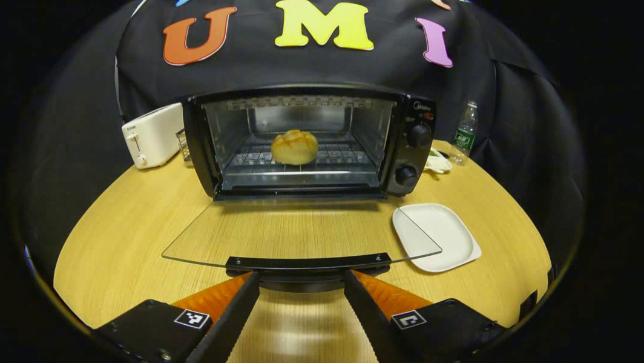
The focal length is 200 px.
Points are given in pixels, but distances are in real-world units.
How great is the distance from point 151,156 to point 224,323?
478 millimetres

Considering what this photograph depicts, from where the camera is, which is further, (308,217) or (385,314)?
(308,217)

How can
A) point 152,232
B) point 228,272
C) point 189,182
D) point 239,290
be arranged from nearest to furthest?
point 239,290 < point 228,272 < point 152,232 < point 189,182

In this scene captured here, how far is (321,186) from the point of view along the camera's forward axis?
0.893ft

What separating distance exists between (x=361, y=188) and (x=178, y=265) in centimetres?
28.0

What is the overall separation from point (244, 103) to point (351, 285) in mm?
226

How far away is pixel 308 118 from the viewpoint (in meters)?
0.397

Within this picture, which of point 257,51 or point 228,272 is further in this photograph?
point 257,51

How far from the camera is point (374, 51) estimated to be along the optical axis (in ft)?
1.582

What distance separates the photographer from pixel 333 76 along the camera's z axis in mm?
521

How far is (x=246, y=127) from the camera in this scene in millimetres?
372

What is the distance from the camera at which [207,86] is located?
47.6 cm

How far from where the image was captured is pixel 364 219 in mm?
266

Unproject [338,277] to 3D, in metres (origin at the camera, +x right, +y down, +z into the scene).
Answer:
(0.015, 0.085, 0.135)

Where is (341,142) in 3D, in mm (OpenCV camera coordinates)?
(41, -90, 387)

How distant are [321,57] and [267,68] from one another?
17.1 cm

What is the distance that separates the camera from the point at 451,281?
17.0 centimetres

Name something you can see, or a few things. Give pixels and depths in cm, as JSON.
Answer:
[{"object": "electric oven", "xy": [399, 148], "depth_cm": 23.2}]
